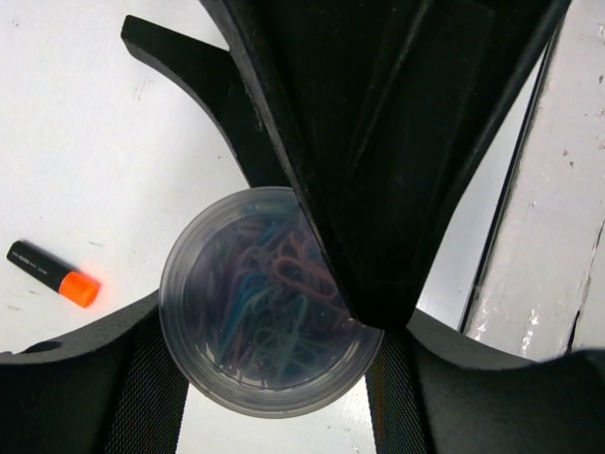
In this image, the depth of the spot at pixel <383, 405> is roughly 0.10 metres.
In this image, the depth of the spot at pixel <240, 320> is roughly 0.10 metres.
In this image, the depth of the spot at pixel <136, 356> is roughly 0.09 metres.
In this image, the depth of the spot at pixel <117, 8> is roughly 0.42 metres.
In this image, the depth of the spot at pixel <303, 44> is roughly 0.07 metres.
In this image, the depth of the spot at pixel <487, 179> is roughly 0.38 metres.
